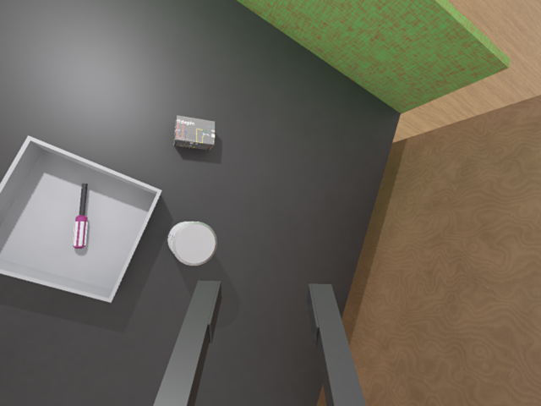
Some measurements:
how far is it the screwdriver @ (81,222) to the can @ (193,242)
Answer in inches. Answer in JSON.
Answer:
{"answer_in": 7.6}
Checking: how far is the screwdriver @ (81,222) from my camera right now? Answer in inches. Answer in JSON.
Answer:
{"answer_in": 18.4}
How far off is the can @ (193,242) from whoever took this picture? Answer in inches. Answer in JSON.
Answer:
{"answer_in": 17.1}
what depth is the spot at pixel (94,248) at
Answer in inches. Answer in JSON.
Answer:
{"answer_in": 19.2}
What's the distance between the box @ (193,133) and the bin @ (51,216)? Answer in inches. Answer in JSON.
Answer:
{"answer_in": 10.4}
If I'm looking through this camera, how far away is the bin @ (51,216)? Answer in inches. Answer in JSON.
Answer:
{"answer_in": 18.4}
